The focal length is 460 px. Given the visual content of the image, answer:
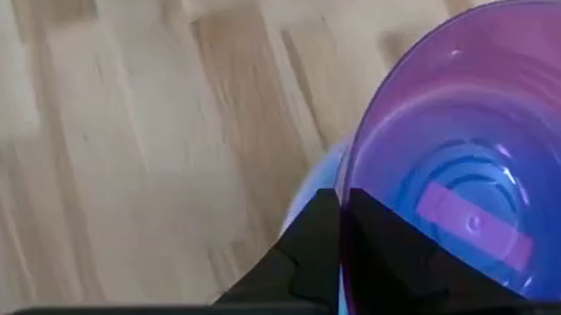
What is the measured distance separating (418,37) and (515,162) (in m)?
0.12

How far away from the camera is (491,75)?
13.4 cm

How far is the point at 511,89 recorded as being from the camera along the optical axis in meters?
0.14

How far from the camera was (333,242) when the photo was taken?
0.250 feet

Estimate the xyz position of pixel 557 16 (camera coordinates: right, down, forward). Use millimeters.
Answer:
(78, -40, 121)

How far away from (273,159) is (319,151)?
0.080 feet

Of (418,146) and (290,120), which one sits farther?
(290,120)

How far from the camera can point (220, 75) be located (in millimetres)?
243

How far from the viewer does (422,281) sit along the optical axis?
0.06 meters

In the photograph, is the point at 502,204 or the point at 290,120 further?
the point at 290,120

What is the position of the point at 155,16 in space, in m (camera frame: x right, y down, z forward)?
(-0.068, -0.078, 0.250)

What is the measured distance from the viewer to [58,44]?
0.816ft

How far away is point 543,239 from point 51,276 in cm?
21.6

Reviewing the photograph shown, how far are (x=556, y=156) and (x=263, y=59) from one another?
15.1cm

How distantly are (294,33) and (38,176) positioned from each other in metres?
0.15

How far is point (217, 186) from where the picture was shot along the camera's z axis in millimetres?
235

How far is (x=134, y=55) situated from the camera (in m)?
0.25

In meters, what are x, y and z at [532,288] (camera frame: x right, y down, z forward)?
(0.079, 0.041, 0.141)

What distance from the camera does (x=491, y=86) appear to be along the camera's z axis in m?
0.14

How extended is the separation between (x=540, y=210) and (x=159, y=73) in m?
0.19

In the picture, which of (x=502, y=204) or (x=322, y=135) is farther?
(x=322, y=135)
